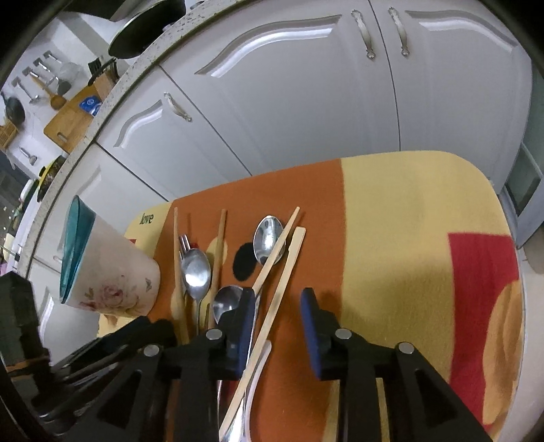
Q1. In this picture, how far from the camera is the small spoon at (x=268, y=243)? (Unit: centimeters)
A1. 17.1

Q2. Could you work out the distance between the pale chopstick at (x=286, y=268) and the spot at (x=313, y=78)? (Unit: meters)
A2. 0.388

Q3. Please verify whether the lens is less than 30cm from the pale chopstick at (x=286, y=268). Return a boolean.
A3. true

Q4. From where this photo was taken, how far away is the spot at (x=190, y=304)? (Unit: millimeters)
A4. 198

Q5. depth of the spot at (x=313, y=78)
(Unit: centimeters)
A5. 32.0

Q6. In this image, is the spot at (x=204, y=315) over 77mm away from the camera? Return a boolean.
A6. true

